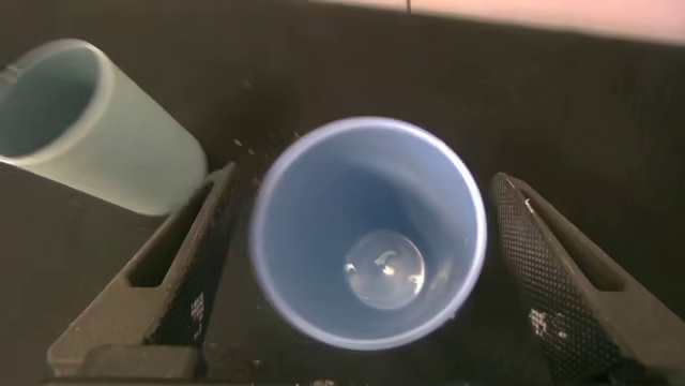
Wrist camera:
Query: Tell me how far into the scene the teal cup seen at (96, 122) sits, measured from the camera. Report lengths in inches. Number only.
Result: 6.6
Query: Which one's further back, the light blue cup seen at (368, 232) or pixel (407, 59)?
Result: pixel (407, 59)
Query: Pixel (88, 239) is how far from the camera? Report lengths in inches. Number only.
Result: 10.2
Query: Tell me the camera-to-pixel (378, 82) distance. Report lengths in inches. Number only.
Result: 10.4
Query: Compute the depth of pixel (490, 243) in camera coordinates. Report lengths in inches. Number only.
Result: 8.1
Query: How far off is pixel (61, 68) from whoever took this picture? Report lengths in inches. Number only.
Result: 7.8
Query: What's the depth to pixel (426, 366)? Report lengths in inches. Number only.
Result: 7.5
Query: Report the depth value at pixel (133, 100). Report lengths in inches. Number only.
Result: 7.4
